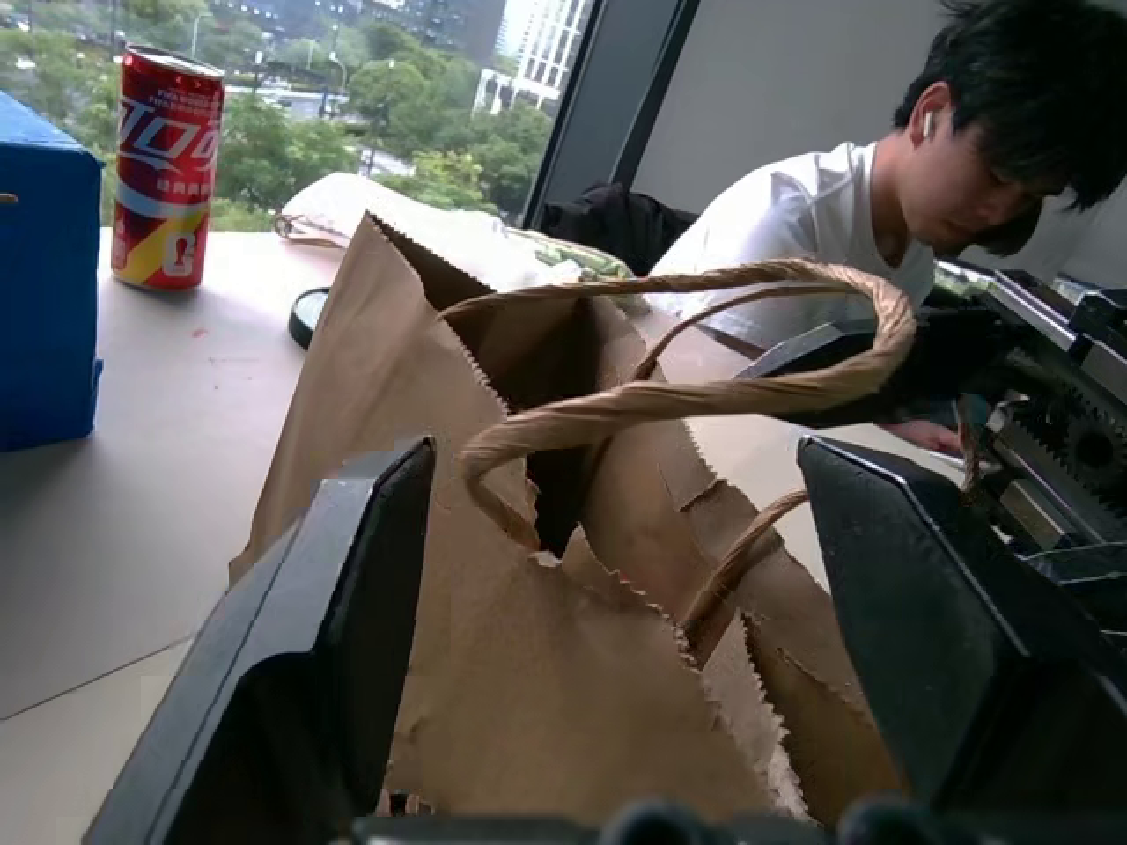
Question: Length of the red can, in millimeters? Reply in plain English.
Answer: The actual length of the red can is close to 141 millimeters.

Question: the depth at the white shirt, in millimeters? Reply in plain English.
Answer: The white shirt has a depth from the camera of 883 millimeters.

Question: Which is farther from the spot the photo was taken from, the red can or the blue box? Reply in plain English.
Answer: Seen from the camera, of the red can and the blue box the further one is the red can.

